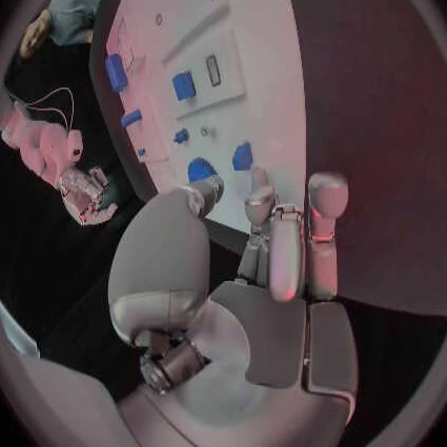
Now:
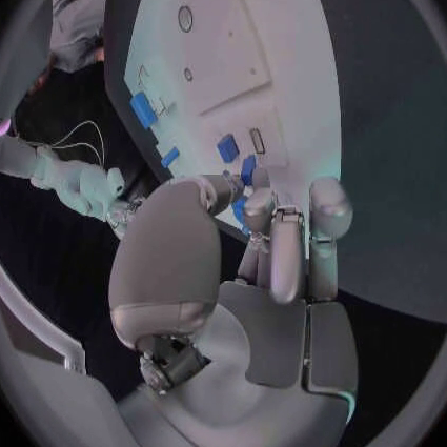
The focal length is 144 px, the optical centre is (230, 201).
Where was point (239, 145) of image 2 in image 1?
[196, 85]
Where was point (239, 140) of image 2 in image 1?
[197, 78]
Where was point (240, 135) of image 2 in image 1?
[198, 71]
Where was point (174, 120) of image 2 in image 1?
[140, 78]
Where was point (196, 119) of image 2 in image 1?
[159, 69]
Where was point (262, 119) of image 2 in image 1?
[218, 43]
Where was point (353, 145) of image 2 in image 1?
[315, 56]
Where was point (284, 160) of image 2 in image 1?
[240, 86]
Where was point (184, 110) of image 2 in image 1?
[151, 63]
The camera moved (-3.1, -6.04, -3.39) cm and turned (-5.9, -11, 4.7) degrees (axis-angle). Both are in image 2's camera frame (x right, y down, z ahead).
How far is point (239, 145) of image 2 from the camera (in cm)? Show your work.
Match in image 1: (196, 85)
Lens distortion: too large to triangulate
Depth: about 15.7 cm
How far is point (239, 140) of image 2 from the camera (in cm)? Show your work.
Match in image 1: (197, 78)
Lens distortion: too large to triangulate
Depth: about 15.2 cm
